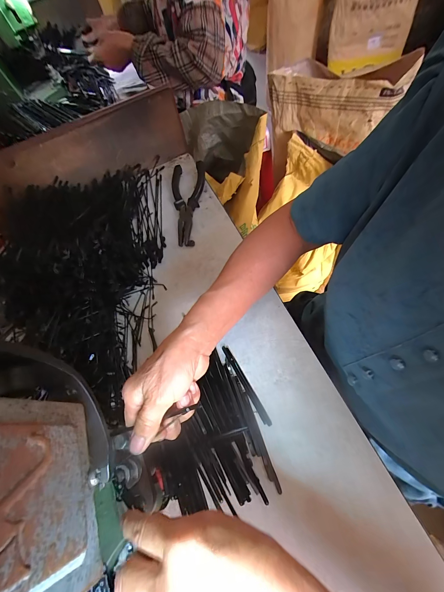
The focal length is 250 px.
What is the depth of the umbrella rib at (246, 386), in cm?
29.5
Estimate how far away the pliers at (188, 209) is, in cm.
42.8
